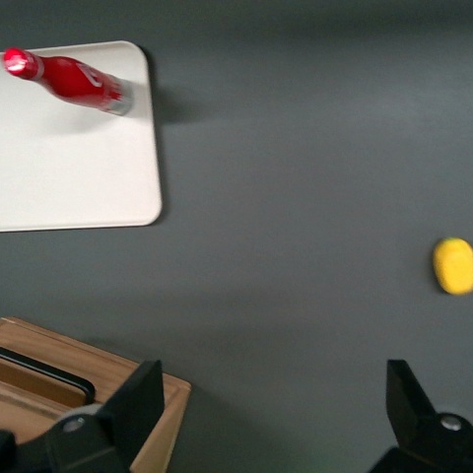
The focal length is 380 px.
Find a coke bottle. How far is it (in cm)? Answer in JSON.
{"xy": [67, 78], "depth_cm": 43.4}
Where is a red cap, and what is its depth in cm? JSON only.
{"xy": [24, 64], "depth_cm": 38.7}
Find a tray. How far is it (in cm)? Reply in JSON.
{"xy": [60, 165], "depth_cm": 58.1}
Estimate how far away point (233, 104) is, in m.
0.547
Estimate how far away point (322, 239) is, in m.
0.568
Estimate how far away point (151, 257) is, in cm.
59.3
